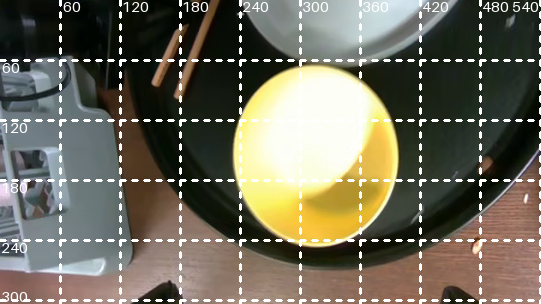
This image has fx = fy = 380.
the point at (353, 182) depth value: 26.8 centimetres
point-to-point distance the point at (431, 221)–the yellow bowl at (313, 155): 9.7 centimetres
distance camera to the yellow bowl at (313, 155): 28.2 centimetres
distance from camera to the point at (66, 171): 38.0 centimetres
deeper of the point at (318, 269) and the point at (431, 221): The point at (318, 269)
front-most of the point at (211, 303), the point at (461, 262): The point at (461, 262)
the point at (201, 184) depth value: 36.8 centimetres
